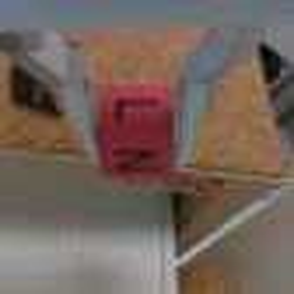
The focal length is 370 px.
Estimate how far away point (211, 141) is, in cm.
28.1
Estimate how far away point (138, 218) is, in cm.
35.2
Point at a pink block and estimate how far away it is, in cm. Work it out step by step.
Location: (141, 131)
Edge pixels: (99, 131), (173, 131)
Apparent size = 173 − 99 = 74 px
Physical size ≈ 3.8 cm
Distance = focal length × physical size / apparent size = 370 × 3.8 / 74 = 19.0 cm
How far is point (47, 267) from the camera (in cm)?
30.5
